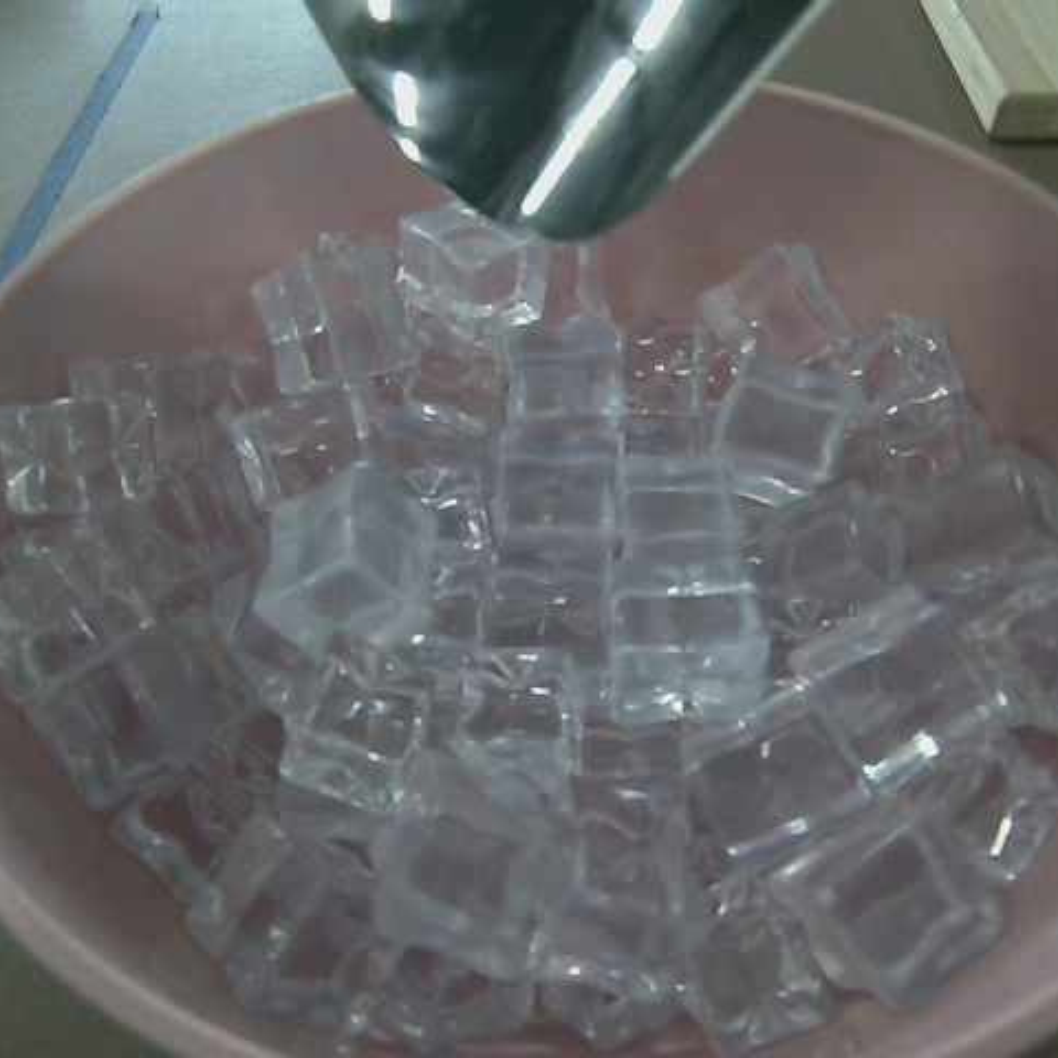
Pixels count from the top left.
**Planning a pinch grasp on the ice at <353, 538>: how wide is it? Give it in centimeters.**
2.6 centimeters.

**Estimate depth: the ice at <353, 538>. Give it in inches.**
6.4 inches.

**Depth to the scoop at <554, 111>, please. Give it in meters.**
0.109 meters.

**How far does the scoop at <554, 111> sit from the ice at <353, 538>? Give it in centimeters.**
7.6 centimeters.

